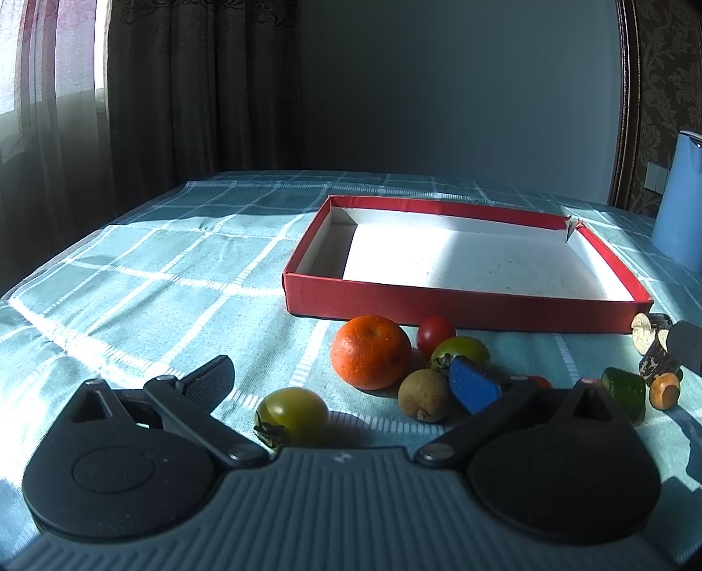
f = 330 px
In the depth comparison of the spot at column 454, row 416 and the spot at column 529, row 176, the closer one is the spot at column 454, row 416.
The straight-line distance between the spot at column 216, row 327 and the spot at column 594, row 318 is 28.8 cm.
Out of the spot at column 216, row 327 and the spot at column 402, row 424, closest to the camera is the spot at column 402, row 424.
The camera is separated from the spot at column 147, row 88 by 67.8 cm.
